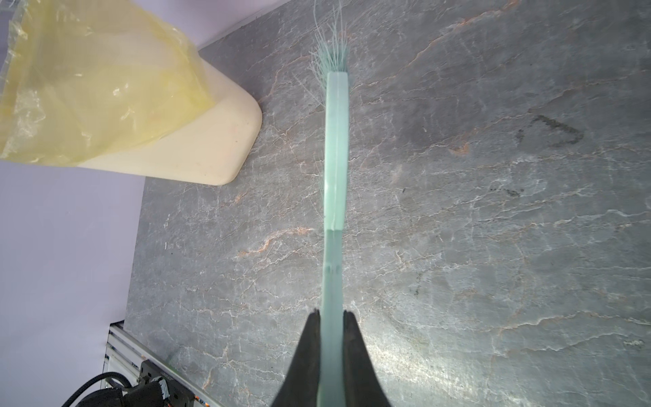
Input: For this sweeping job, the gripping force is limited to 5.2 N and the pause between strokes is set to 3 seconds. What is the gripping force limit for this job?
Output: 5.2 N
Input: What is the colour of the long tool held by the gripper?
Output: The tool is pale green.
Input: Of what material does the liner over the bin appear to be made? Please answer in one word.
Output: Plastic
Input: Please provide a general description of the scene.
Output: A gripper with dark fingers holds a long, slender brush-like tool with bristles at its far end, above a grey, veined surface. A lined bin stands at the upper left beside a pale lilac area. Part of a metal rail, a black cable and some dark equipment are visible at the lower left.
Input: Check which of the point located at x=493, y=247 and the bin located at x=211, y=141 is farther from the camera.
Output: the bin
